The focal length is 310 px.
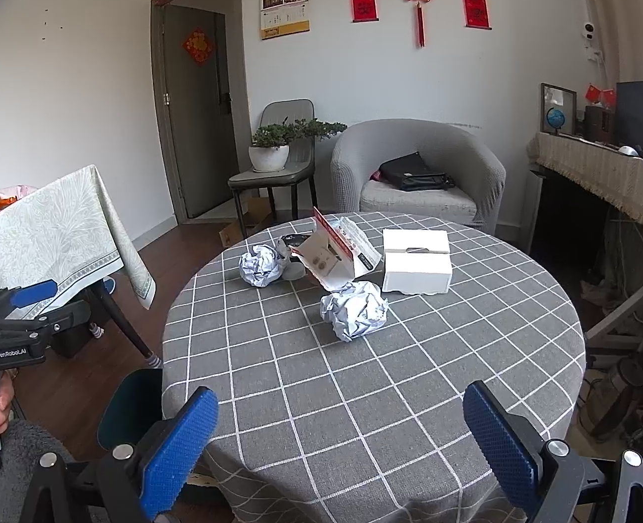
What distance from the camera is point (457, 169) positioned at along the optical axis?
1306 millimetres

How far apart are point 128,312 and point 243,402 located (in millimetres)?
1424

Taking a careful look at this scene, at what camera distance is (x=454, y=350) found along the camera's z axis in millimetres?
237

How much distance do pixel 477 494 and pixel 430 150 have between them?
1.59 meters

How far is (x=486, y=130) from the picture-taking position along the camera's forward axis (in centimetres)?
142.1

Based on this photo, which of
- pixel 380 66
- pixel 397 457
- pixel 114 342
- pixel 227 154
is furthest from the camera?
pixel 227 154

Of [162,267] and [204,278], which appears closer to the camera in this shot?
[204,278]

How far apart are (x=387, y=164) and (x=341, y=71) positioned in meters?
0.65

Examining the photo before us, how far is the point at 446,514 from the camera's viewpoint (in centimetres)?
14.0

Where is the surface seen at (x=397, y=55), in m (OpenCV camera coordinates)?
(0.395, -1.170, 1.392)

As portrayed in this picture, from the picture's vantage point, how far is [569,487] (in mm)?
38

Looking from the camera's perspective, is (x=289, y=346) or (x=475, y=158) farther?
(x=475, y=158)

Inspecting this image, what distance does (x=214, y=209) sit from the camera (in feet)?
8.69

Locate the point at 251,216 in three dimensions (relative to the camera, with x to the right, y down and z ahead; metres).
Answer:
(-0.473, -0.309, 2.032)

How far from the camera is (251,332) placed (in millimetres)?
286

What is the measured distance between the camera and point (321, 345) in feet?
0.86

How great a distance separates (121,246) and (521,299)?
85.7cm

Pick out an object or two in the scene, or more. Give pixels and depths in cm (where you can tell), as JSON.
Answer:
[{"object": "white box", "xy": [418, 266], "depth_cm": 31.0}, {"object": "round grey checked table", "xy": [390, 385], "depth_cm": 21.3}, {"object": "long covered counter", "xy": [639, 196]}, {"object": "opened red-and-white carton", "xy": [338, 256], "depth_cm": 32.6}]
